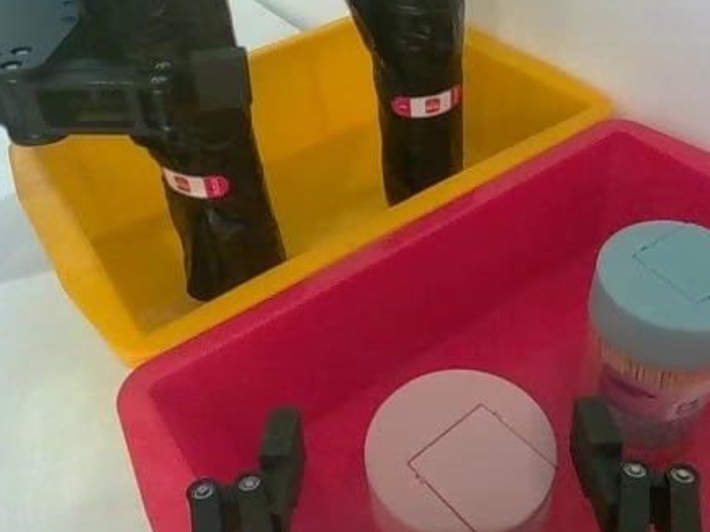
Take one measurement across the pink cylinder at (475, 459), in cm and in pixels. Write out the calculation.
Actual size ≈ 4.8 cm
Opposite edges: (365, 459), (557, 459)
Size in pixels = 557 - 365 = 192 px
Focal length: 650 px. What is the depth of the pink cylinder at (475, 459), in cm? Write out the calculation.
Depth = focal length · actual size / size in pixels = 650 · 4.8 / 192 = 16.2 cm
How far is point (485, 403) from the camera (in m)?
0.171
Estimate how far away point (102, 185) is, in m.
0.340
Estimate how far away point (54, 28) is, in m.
0.213
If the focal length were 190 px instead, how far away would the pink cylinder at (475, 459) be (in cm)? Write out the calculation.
Depth = focal length · actual size / size in pixels = 190 · 4.8 / 192 = 4.8 cm
